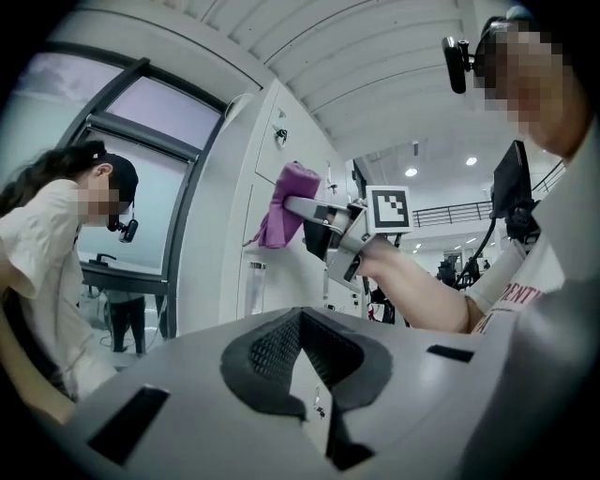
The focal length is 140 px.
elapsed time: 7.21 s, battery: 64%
I'd like the distance from the camera to the locker seen at 273,158. No need to be exact.
=> 32cm
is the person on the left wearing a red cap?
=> no, the cap on the left person is black.
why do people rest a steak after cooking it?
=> resting helps the meat hold on to more of its juices when you cut it.
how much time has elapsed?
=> 7.21 s
The point seen at 296,181 — depth? No need to be exact.
=> 21cm
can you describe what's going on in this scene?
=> two people wearing head-mounted cameras are in a bright indoor space with white cabinets and large windows. the one on the right has a gripper device with a square black-and-white marker, and a purple item is at its tip. a grey gripper with black textured pads fills the bottom of the view.
How distant is the point seen at 296,181 from the locker seen at 273,158? No need to be exact.
=> 17cm
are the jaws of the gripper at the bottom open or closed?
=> they're open, with a gap between the black pads.
